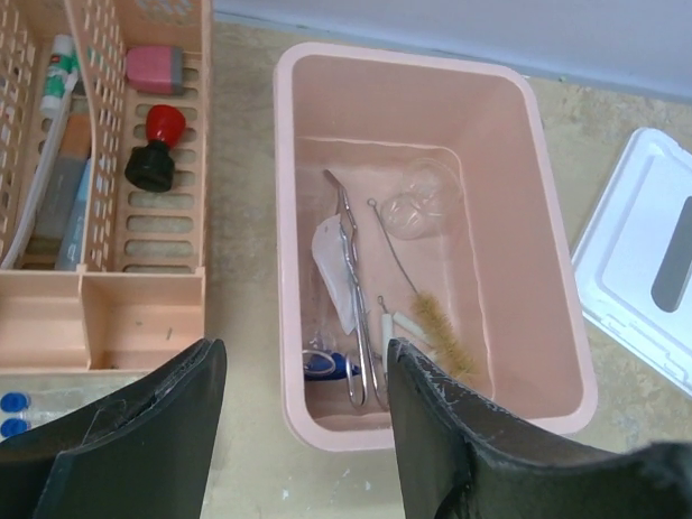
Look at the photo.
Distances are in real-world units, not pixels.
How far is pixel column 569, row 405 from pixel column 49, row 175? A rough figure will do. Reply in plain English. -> A string stretched from pixel column 569, row 405 to pixel column 49, row 175 would measure 440 millimetres.
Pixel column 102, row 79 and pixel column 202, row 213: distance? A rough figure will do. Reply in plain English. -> Measured in 3D, the distance from pixel column 102, row 79 to pixel column 202, row 213 is 132 millimetres.
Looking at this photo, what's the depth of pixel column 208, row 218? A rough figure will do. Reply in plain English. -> The estimated depth of pixel column 208, row 218 from the camera is 420 millimetres.
